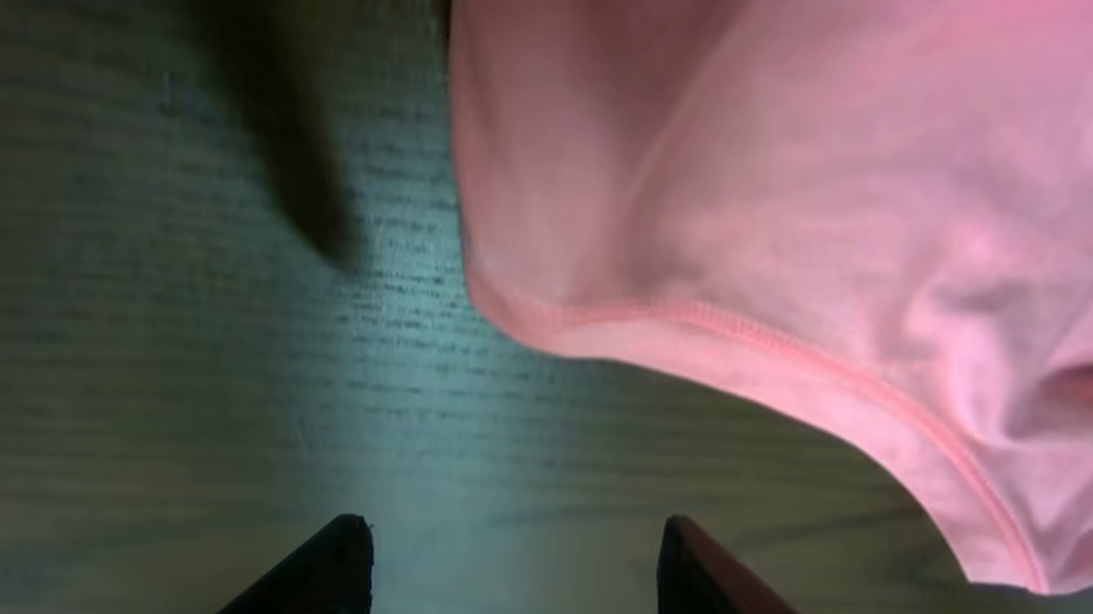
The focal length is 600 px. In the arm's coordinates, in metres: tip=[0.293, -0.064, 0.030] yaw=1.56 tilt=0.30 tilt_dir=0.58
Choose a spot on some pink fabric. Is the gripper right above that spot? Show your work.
Pink fabric: at (773, 176)
Where the gripper would land: (469, 364)
Offset right in the image ≈ 0.056 m
Offset up in the image ≈ 0.040 m
Image right, in the arm's axes = (cos(yaw), sin(yaw)) = (cos(1.56), sin(1.56)) = (0.011, 1.000)
Image up, in the arm's axes = (-sin(yaw), cos(yaw)) = (-1.000, 0.011)
Move = offset right × image right + offset up × image up = 0.056 × (0.011, 1.000) + 0.040 × (-1.000, 0.011) = (-0.039, 0.056) m
Target = tip + move = (0.293, -0.064) + (-0.039, 0.056) = (0.254, -0.008) m
Length of the move = √((-0.039)² + 0.056²) = 0.068 m
Lined up (within 0.02 m)? 0.068 ≥ 0.02, so no
